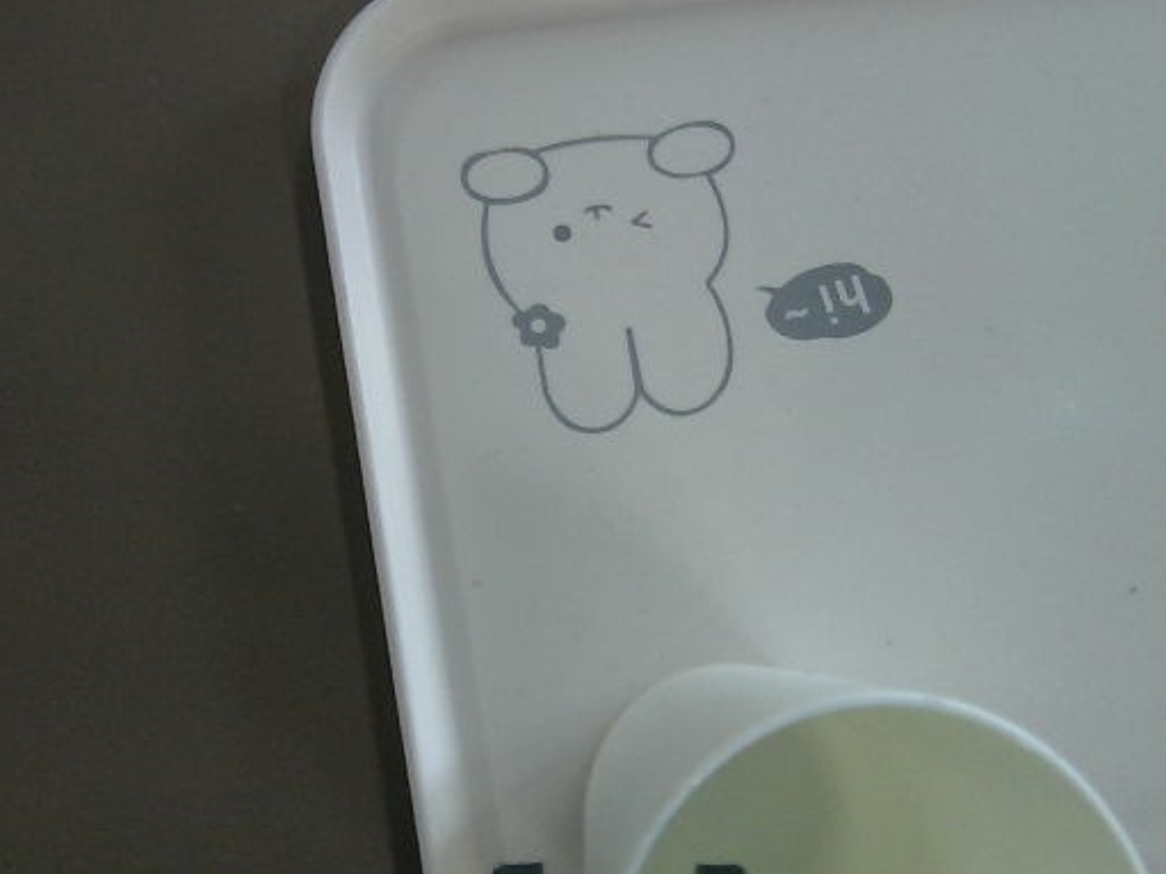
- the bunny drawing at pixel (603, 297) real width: 48 mm
